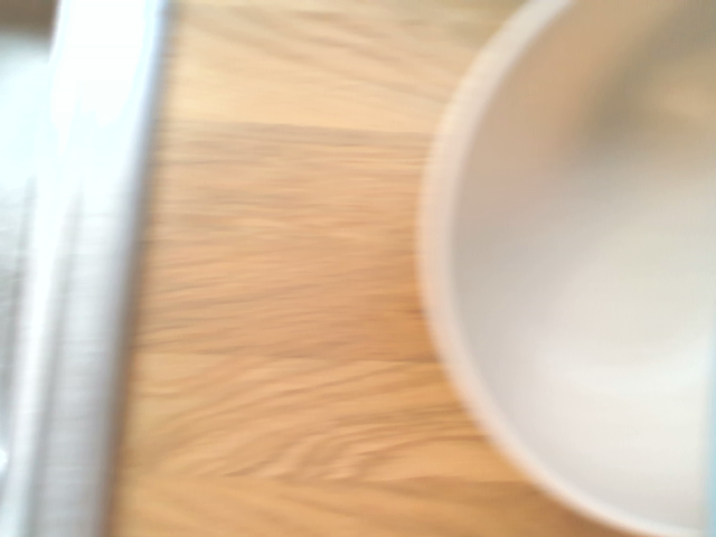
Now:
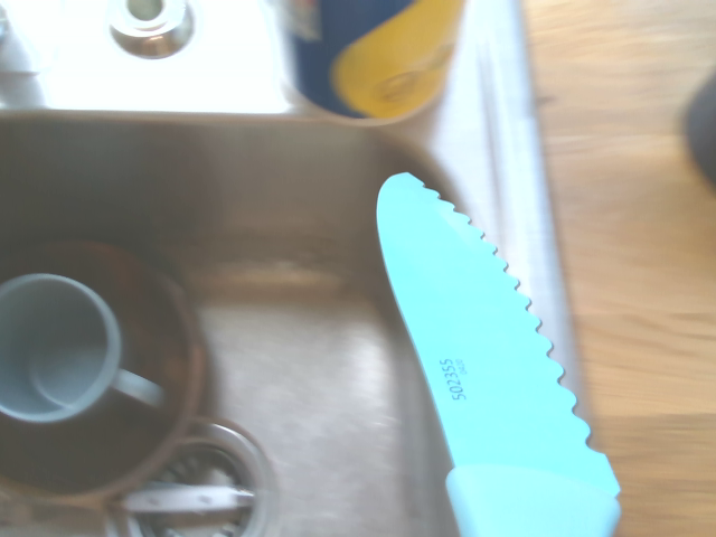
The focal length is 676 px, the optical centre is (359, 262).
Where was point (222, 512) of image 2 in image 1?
out of view
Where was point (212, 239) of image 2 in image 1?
out of view
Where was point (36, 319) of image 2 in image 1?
out of view
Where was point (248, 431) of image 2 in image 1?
out of view
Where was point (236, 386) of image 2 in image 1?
out of view
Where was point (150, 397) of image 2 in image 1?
out of view
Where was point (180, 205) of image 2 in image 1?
out of view
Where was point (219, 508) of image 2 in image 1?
out of view
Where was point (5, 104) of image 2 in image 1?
out of view
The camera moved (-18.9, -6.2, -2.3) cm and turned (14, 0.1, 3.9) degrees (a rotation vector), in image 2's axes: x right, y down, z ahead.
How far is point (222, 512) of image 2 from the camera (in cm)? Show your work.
Same point in image 1: out of view, so can't triangulate
Depth by eye ≈ 49.5 cm
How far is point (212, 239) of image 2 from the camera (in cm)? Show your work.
Same point in image 1: out of view, so can't triangulate
Depth by eye ≈ 53.5 cm
